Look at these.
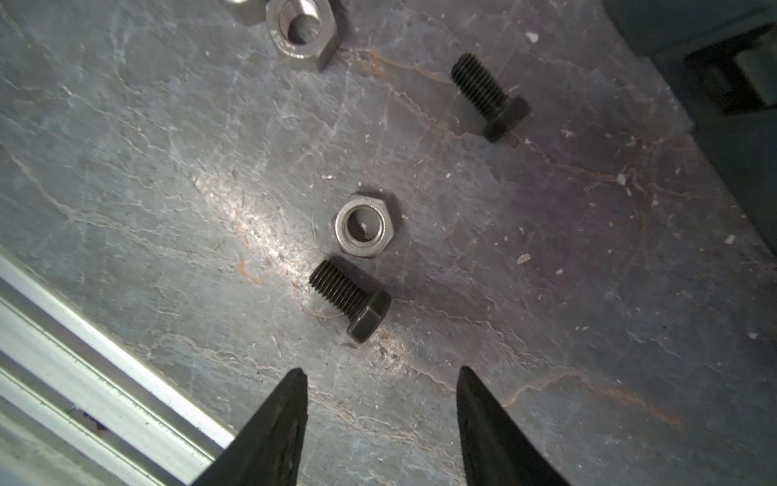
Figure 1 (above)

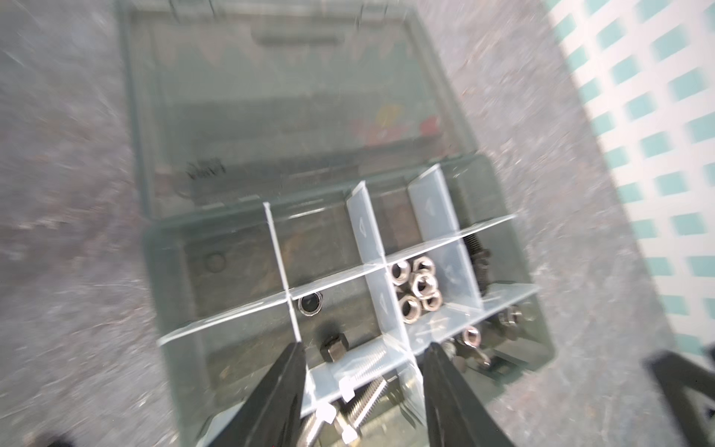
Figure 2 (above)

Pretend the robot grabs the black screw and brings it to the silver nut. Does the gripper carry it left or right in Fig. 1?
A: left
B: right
A: left
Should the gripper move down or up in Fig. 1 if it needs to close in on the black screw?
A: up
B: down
A: up
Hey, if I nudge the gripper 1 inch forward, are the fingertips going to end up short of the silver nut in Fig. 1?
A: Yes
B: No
A: Yes
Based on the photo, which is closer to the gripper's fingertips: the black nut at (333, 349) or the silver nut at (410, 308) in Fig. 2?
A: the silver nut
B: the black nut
B: the black nut
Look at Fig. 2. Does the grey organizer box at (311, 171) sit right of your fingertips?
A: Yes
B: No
B: No
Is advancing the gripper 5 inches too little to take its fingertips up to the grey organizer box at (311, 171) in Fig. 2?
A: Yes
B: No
A: Yes
